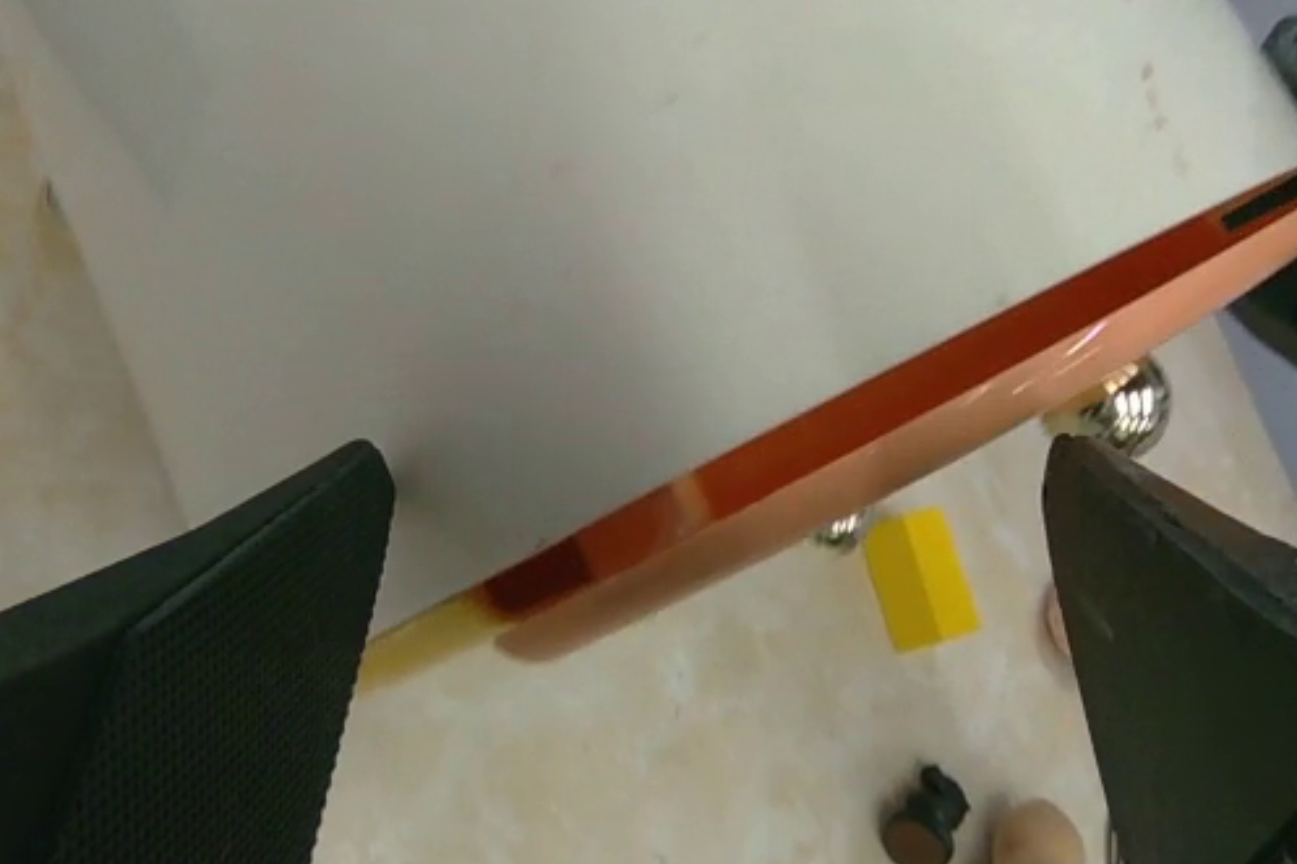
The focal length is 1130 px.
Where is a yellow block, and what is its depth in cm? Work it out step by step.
Position in the image: (917, 578)
Endpoints: (900, 516), (939, 640)
Size in pixels = sqrt((939 - 900)^2 + (640 - 516)^2) = 130 px
True size: about 4.8 cm
Distance = focal length * true size / size in pixels = 1130 * 4.8 / 130 = 41.7 cm
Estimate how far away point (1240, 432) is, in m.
0.69
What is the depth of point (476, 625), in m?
0.16
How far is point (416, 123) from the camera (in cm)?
15.3
